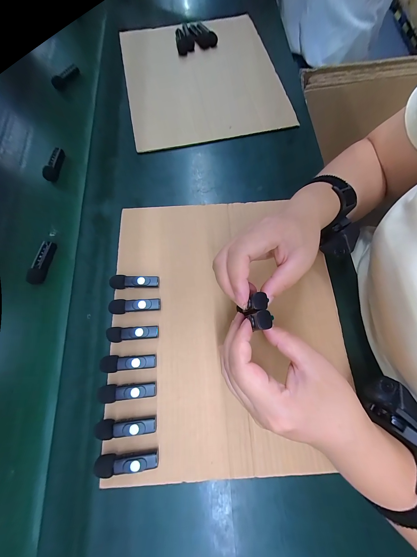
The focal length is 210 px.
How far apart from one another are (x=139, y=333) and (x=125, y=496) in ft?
0.548

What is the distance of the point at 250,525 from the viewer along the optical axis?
0.708 feet

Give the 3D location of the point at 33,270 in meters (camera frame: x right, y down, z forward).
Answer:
(-0.249, -0.012, 0.293)

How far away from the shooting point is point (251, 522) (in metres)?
0.217

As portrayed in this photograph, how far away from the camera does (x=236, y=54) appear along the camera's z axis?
52.1 centimetres

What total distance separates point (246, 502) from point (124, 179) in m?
0.462

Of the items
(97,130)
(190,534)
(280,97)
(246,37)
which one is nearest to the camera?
(190,534)

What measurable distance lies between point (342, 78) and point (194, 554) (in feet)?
3.030

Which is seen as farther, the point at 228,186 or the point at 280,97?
the point at 280,97

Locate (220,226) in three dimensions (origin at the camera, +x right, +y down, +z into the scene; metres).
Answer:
(0.019, -0.080, 0.320)

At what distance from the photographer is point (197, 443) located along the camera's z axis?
234 mm

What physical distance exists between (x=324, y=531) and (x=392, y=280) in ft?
0.878

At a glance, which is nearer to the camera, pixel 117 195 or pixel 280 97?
pixel 117 195

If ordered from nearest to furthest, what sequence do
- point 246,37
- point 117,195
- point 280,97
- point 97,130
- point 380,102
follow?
1. point 117,195
2. point 97,130
3. point 246,37
4. point 380,102
5. point 280,97

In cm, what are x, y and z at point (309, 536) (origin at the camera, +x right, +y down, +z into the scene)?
(10.3, 26.4, 21.2)

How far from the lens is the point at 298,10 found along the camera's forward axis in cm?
55.1

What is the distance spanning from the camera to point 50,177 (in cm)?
34.8

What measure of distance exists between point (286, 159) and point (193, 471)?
0.458 m

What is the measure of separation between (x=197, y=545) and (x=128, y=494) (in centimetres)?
8.7

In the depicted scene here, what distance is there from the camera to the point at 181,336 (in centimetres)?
26.7

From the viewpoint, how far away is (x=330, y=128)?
634 mm

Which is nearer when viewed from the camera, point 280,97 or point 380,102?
point 380,102

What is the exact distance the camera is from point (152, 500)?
21.9 centimetres
